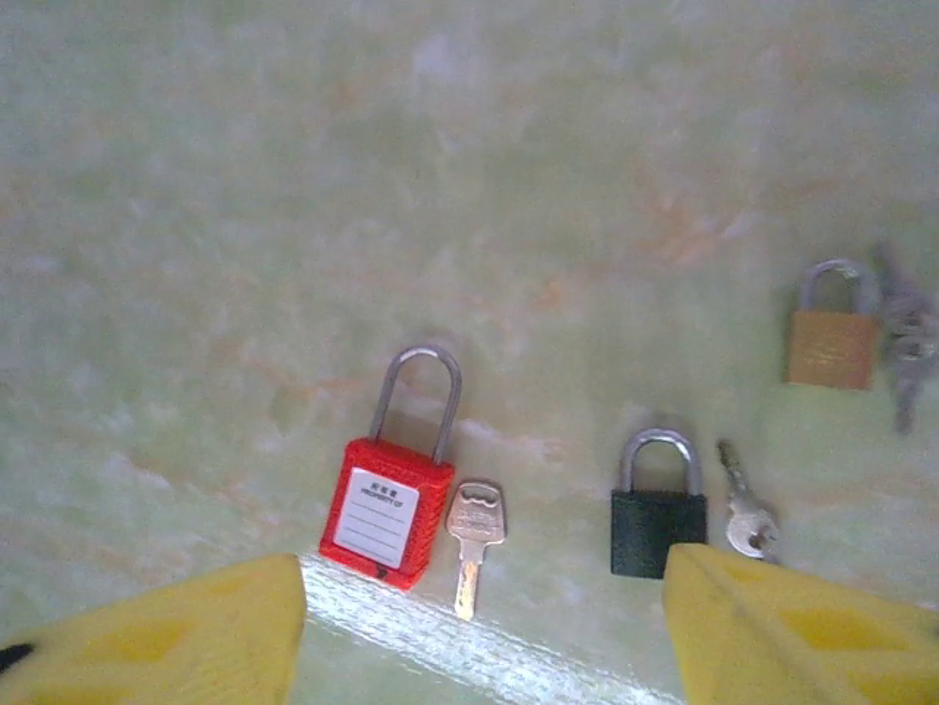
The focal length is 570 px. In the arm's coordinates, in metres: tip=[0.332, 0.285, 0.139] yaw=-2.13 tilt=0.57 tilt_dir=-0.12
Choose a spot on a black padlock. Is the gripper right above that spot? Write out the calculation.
Black padlock: at (658, 526)
Going straight down, the gripper lands at: (571, 473)
Error right in the image ≈ 0.029 m
Error up in the image ≈ -0.017 m
Image right, in the arm's axes = (cos(yaw), sin(yaw)) = (cos(-2.13), sin(-2.13)) = (-0.531, -0.848)
Image up, in the arm's axes = (-sin(yaw), cos(yaw)) = (0.848, -0.531)
Move = error right * image right + error up * image up = 0.029 * (-0.531, -0.848) + (-0.017) * (0.848, -0.531) = (-0.030, -0.016) m
Goal = tip + move = (0.332, 0.285) + (-0.030, -0.016) = (0.302, 0.269) m
Length of the move = sqrt((-0.030)^2 + (-0.016)^2) = 0.034 m
Lined up (within 0.02 m)? 0.034 >= 0.02, so no
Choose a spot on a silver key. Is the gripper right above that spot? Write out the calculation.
Silver key: at (473, 536)
Going straight down, the gripper lands at: (571, 473)
Error right in the image ≈ -0.038 m
Error up in the image ≈ -0.025 m
Image right, in the arm's axes = (cos(yaw), sin(yaw)) = (cos(-2.13), sin(-2.13)) = (-0.531, -0.848)
Image up, in the arm's axes = (-sin(yaw), cos(yaw)) = (0.848, -0.531)
Move = error right * image right + error up * image up = -0.038 * (-0.531, -0.848) + (-0.025) * (0.848, -0.531) = (-0.001, 0.045) m
Goal = tip + move = (0.332, 0.285) + (-0.001, 0.045) = (0.331, 0.330) m
Length of the move = sqrt((-0.001)^2 + 0.045^2) = 0.045 m
Lined up (within 0.02 m)? 0.045 >= 0.02, so no
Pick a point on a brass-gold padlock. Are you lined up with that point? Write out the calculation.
Brass-gold padlock: at (831, 345)
Going straight down, the gripper lands at: (571, 473)
Error right in the image ≈ 0.086 m
Error up in the image ≈ 0.042 m
Image right, in the arm's axes = (cos(yaw), sin(yaw)) = (cos(-2.13), sin(-2.13)) = (-0.531, -0.848)
Image up, in the arm's axes = (-sin(yaw), cos(yaw)) = (0.848, -0.531)
Move = error right * image right + error up * image up = 0.086 * (-0.531, -0.848) + 0.042 * (0.848, -0.531) = (-0.010, -0.095) m
Goal = tip + move = (0.332, 0.285) + (-0.010, -0.095) = (0.322, 0.190) m
Length of the move = sqrt((-0.010)^2 + (-0.095)^2) = 0.096 m
Lined up (within 0.02 m)? 0.096 >= 0.02, so no
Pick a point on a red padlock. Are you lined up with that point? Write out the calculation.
Red padlock: at (385, 514)
Going straight down, the gripper lands at: (571, 473)
Error right in the image ≈ -0.065 m
Error up in the image ≈ -0.013 m
Image right, in the arm's axes = (cos(yaw), sin(yaw)) = (cos(-2.13), sin(-2.13)) = (-0.531, -0.848)
Image up, in the arm's axes = (-sin(yaw), cos(yaw)) = (0.848, -0.531)
Move = error right * image right + error up * image up = -0.065 * (-0.531, -0.848) + (-0.013) * (0.848, -0.531) = (0.023, 0.062) m
Goal = tip + move = (0.332, 0.285) + (0.023, 0.062) = (0.355, 0.347) m
Length of the move = sqrt(0.023^2 + 0.062^2) = 0.066 m
Lined up (within 0.02 m)? 0.066 >= 0.02, so no
